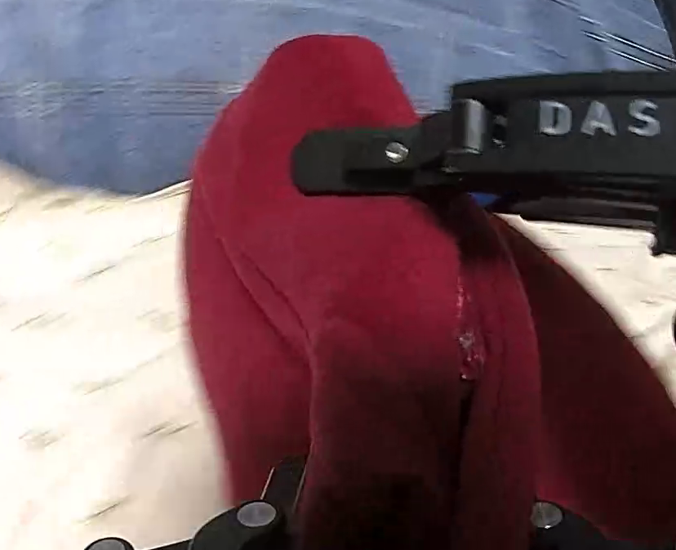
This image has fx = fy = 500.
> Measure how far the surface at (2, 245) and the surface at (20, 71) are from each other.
Straight line: 4.7 inches.
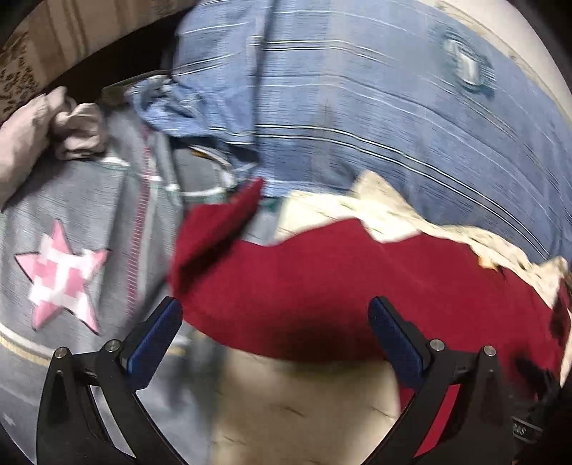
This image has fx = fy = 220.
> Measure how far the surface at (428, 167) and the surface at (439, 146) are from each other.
Straight line: 1.6 inches.
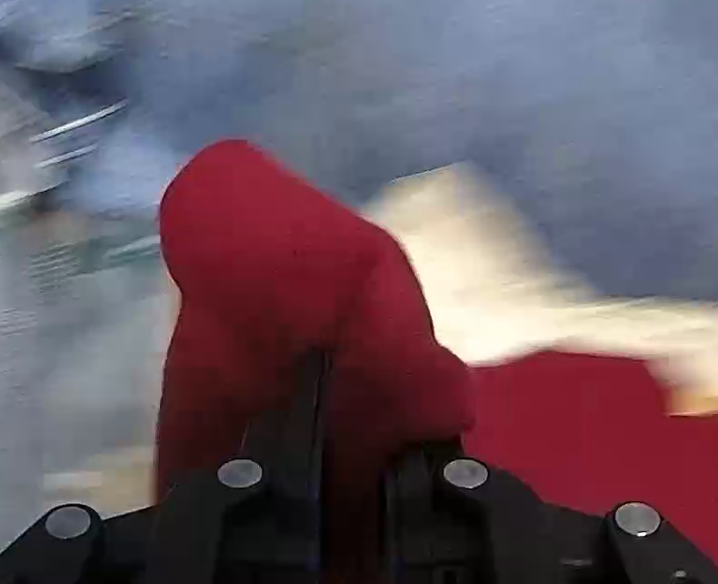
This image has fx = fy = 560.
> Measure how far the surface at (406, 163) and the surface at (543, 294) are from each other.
Straight line: 4.1 inches.
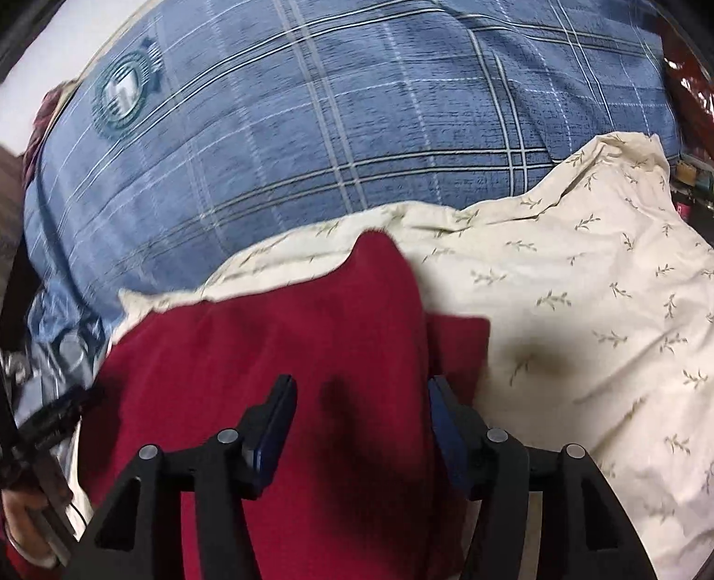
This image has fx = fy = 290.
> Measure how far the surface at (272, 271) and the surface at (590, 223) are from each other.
Straight line: 11.5 inches.
